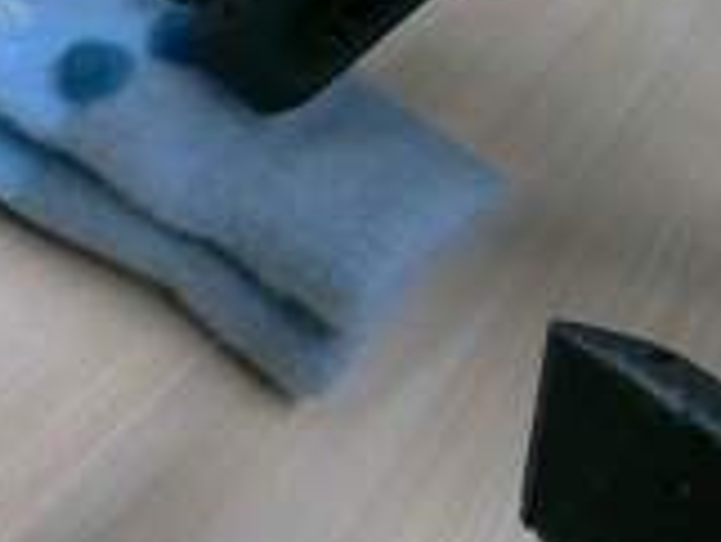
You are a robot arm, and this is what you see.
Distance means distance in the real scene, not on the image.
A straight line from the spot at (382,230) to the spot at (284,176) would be 20 millimeters long.
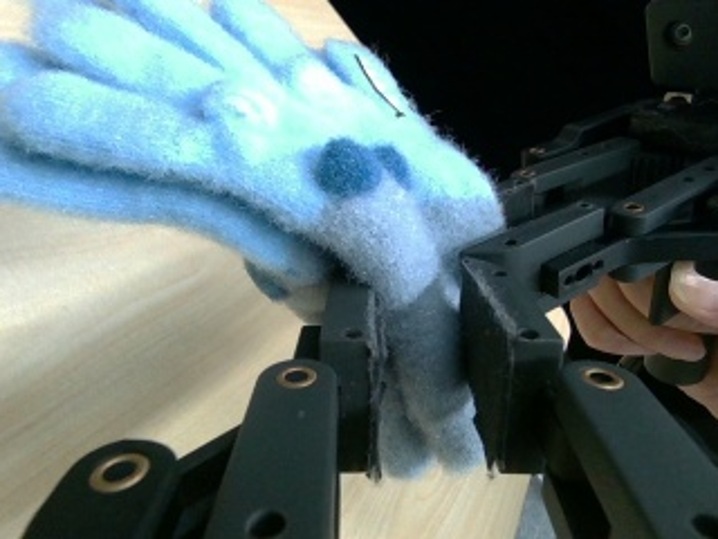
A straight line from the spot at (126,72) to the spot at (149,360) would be 141 millimeters long.
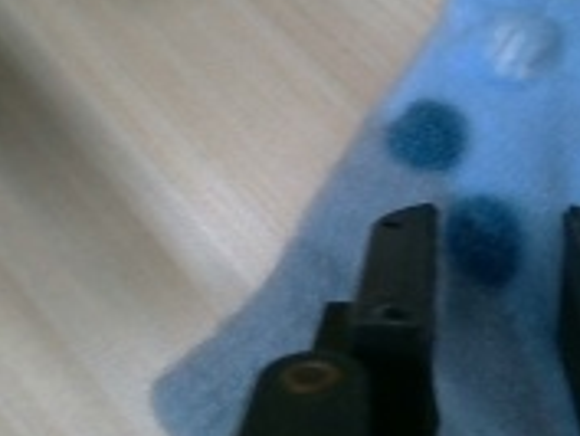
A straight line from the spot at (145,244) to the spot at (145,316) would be 16 millimeters long.
